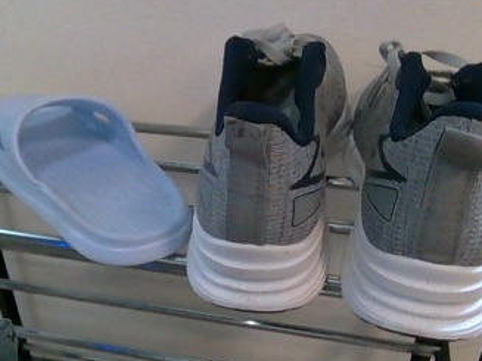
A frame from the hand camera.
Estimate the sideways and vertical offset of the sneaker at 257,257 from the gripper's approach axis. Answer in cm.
right by 2 and down by 11
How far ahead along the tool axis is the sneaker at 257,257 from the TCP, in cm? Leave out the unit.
18
